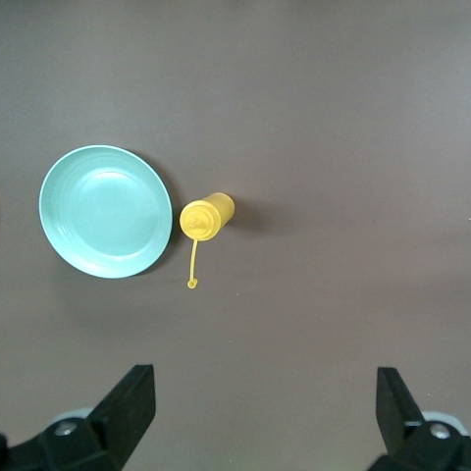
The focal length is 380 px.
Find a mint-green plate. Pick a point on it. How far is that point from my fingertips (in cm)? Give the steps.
Where the fingertips would meet: pixel (268, 375), depth ≈ 16.4 cm
Mint-green plate: pixel (105, 205), depth ≈ 57.8 cm
Ahead = object depth - fingertip depth = 57.8 - 16.4 = 41.4 cm
Right of the fingertips ≈ -27.8 cm
Down from the fingertips ≈ -10.8 cm
Distance = √(ahead² + right² + down²) = √(41.4² + (-27.8)² + (-10.8)²) = 51.0 cm
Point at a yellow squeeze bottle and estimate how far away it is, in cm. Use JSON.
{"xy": [205, 216], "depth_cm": 43.2}
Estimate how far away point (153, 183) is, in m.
0.56
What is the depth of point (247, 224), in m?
0.58
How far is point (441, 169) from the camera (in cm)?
56.6
